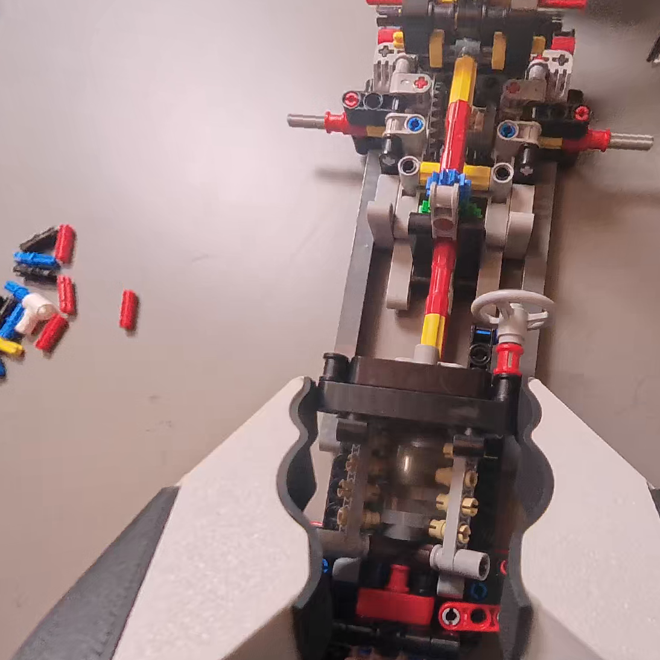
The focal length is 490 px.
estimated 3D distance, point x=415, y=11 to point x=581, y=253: 10cm
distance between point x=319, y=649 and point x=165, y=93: 25cm
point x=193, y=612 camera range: 7cm
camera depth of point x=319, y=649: 7cm
